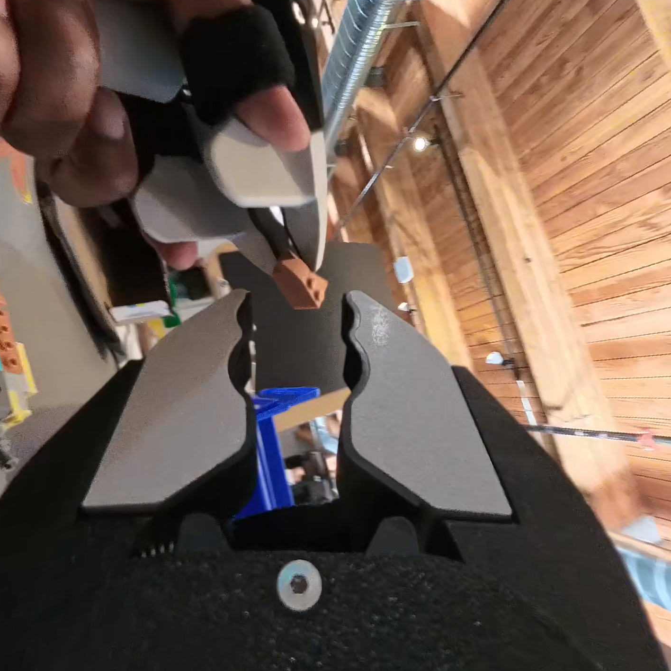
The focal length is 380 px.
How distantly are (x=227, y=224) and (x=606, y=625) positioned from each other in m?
0.16

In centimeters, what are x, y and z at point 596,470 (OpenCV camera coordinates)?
(167.3, 86.9, 272.2)

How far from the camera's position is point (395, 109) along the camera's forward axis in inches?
163.38

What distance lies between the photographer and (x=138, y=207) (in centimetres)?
13.2

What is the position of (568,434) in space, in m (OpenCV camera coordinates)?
(1.371, 0.580, 2.476)

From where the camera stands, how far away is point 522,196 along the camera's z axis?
2.88 m

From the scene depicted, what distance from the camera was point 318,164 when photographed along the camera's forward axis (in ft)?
0.48

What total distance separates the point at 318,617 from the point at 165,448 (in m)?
0.04

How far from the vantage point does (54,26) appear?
8.1 cm

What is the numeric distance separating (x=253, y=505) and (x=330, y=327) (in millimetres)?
524

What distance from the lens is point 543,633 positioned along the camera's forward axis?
0.05m

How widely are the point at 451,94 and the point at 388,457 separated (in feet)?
11.16

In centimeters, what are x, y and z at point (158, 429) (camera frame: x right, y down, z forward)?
(-3.6, 1.8, 7.3)

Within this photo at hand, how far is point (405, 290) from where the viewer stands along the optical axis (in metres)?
4.41

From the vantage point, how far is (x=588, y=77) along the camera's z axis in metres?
2.36

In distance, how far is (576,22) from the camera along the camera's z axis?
2335mm
